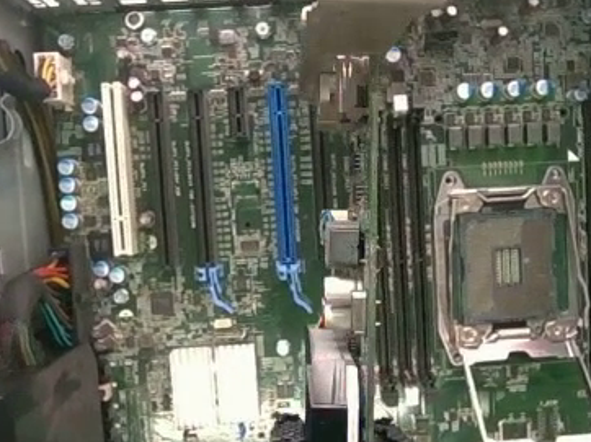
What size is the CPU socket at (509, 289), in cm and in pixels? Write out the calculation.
Actual size ≈ 8.5 cm
Edge pixels: (503, 187), (514, 350)
Size in pixels = √((514 − 503)² + (350 − 187)²) = 163 px
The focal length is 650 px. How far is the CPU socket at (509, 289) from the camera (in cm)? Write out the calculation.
Distance from the camera = focal length × actual size / size in pixels = 650 × 8.5 / 163 = 33.9 cm
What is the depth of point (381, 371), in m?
0.339
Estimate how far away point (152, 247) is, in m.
0.332
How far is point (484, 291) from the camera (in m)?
0.339
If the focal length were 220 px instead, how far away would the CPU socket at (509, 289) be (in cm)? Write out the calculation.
Distance from the camera = focal length × actual size / size in pixels = 220 × 8.5 / 163 = 11.5 cm
